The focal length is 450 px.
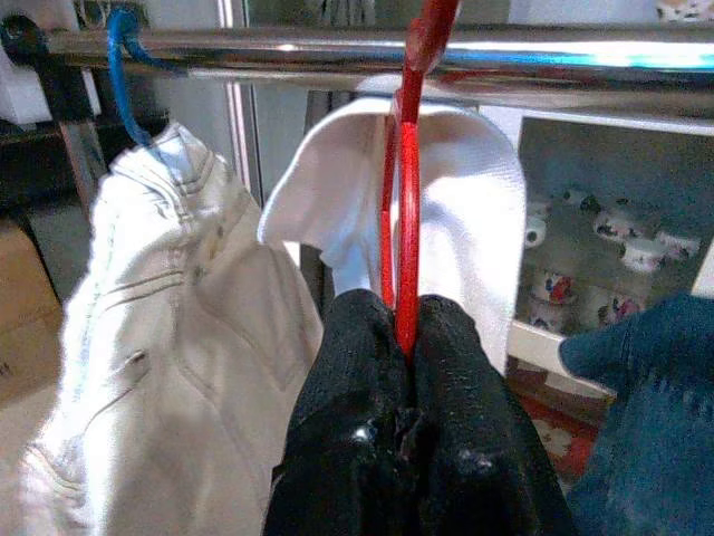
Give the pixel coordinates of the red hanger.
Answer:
(402, 190)

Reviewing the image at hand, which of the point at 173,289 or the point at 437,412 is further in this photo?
the point at 173,289

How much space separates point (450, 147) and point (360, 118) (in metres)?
0.029

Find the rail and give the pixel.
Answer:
(445, 50)

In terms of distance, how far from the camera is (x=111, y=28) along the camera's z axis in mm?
187

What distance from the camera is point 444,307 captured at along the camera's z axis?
88 millimetres

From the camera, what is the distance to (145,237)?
0.691ft

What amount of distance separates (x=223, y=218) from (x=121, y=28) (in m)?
0.104

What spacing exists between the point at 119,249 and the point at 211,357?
0.262 feet

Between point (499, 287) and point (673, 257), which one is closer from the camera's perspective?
point (499, 287)

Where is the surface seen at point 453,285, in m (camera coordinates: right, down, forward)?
(0.031, 0.007, 0.146)

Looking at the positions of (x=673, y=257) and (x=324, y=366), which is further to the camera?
(x=673, y=257)

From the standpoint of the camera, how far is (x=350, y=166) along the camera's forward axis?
15.2 centimetres

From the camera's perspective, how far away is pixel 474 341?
0.079 metres

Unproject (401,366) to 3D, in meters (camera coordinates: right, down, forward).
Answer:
(0.007, 0.017, 0.073)

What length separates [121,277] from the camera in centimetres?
20.3

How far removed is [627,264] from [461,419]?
0.695m

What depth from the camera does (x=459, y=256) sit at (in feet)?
0.477

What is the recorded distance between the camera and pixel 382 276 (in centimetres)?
12.8
